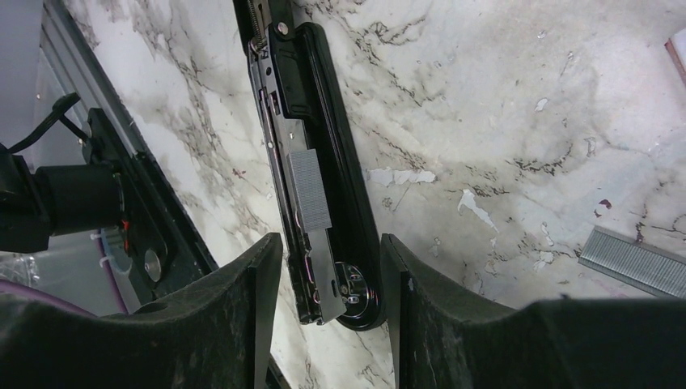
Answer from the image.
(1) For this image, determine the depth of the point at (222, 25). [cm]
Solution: 22.7
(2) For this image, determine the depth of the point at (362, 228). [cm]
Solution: 16.7
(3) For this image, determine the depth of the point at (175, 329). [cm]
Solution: 5.6
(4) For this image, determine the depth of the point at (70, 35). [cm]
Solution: 40.1
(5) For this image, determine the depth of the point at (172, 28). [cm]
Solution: 26.5
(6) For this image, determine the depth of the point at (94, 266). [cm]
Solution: 44.5
